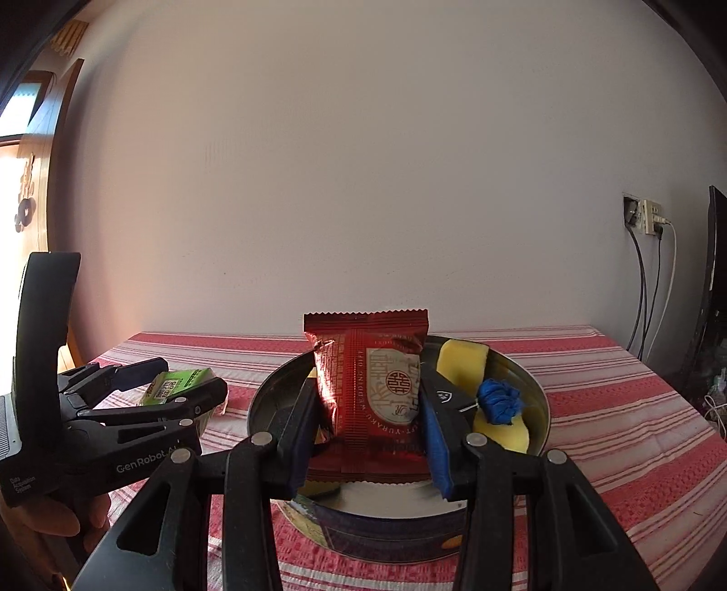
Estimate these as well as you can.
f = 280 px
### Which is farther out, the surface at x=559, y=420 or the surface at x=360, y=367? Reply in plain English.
Ranking the surface at x=559, y=420 and the surface at x=360, y=367 by depth, the farther comes out as the surface at x=559, y=420.

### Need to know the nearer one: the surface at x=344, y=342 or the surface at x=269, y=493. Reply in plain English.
In this photo, of the surface at x=344, y=342 and the surface at x=269, y=493, the one closer to the camera is the surface at x=269, y=493.

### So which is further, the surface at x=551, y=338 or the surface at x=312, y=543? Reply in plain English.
Between the surface at x=551, y=338 and the surface at x=312, y=543, the more distant from the lens is the surface at x=551, y=338.

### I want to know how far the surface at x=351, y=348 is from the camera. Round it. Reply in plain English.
The depth at the surface at x=351, y=348 is 0.11m.

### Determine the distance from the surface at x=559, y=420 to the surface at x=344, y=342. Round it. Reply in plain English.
The actual distance between the surface at x=559, y=420 and the surface at x=344, y=342 is close to 0.29m.

